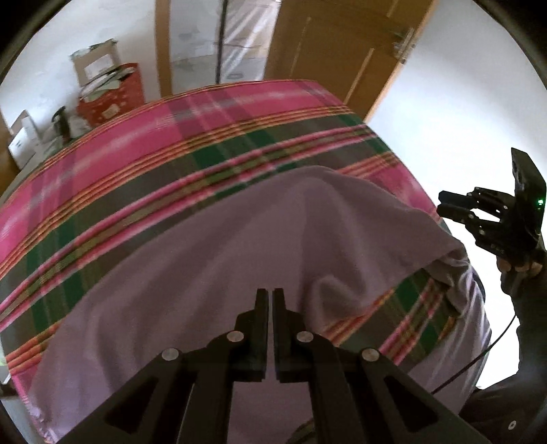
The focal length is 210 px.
(1) What distance is there between the spot at pixel column 252, row 206 and the spot at pixel column 253, row 249? Measure in mm. Return JSON.
Solution: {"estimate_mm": 45}
(2) how much farther is the spot at pixel column 400, row 135 compared to the spot at pixel column 251, row 235
Measure in mm. Return JSON.
Solution: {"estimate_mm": 696}
(3) Which has the larger depth value, the spot at pixel column 108, row 174 or the spot at pixel column 237, row 411? Return JSON.
Solution: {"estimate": "spot at pixel column 108, row 174"}
(4) Depth reading at the spot at pixel column 252, row 206? Measure in mm. Return JSON.
Solution: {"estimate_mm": 200}
(5) How far from the camera would you say the spot at pixel column 395, row 301 is? Measure in mm. Return JSON.
Solution: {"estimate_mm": 203}
(6) How far does the camera sit from the spot at pixel column 253, row 249? Measure in mm. Return JSON.
Solution: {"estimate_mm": 180}
